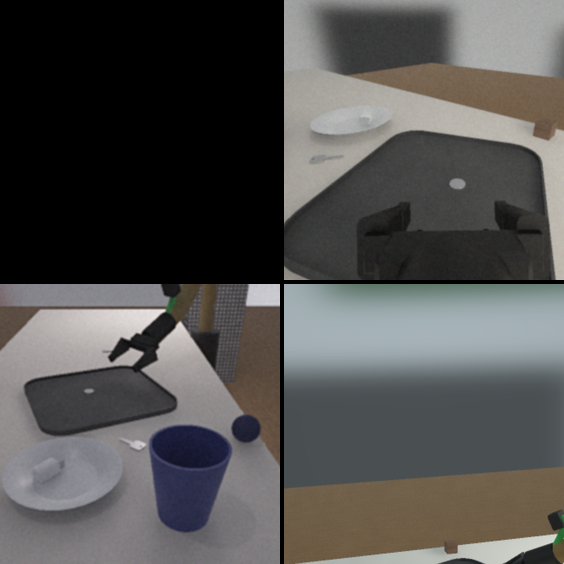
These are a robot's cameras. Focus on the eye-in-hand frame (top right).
1. Quick check: how far is the key seen at column 323, row 157 from the coin seen at column 457, row 184? No need to be exact. Answer in a sentence.
The key seen at column 323, row 157 and the coin seen at column 457, row 184 are 20 cm apart.
2. Checking: how far is the surface at column 359, row 104 from my camera right now? No need to be exact. Answer in a sentence.
The z-distance from the camera to the surface at column 359, row 104 is 57 cm.
3. Estimate the distance from the camera to the tray seen at column 431, row 198. No need to be exact. Answer in a sentence.
The tray seen at column 431, row 198 lies at roughly 24 cm from the camera.
4. How far does the coin seen at column 457, row 184 lie from the point of view of this shot? No need to be exact. Answer in a sentence.
Relative to the camera, the coin seen at column 457, row 184 sits at a depth of 25 cm.
5. What is the direct line distance between the tray seen at column 431, row 198 and the surface at column 480, row 128? No need to be exact. Answer in a sentence.
The distance of the tray seen at column 431, row 198 from the surface at column 480, row 128 is about 21 cm.
6. Find the distance between the plate seen at column 350, row 121 and the cube seen at column 544, row 128. No need to be exact. Answer in a sentence.
The distance separating the plate seen at column 350, row 121 and the cube seen at column 544, row 128 is roughly 38 cm.
7. dist the surface at column 331, row 199 to the surface at column 338, row 145? No need to be exact. Answer in a sentence.
Going straight from the surface at column 331, row 199 to the surface at column 338, row 145 covers 14 cm.
8. How much further from the camera does the plate seen at column 350, row 121 appear to be than the key seen at column 323, row 157? No need to be exact. Answer in a sentence.
Taking the key seen at column 323, row 157 as the reference, the plate seen at column 350, row 121 is farther away by 13 cm.
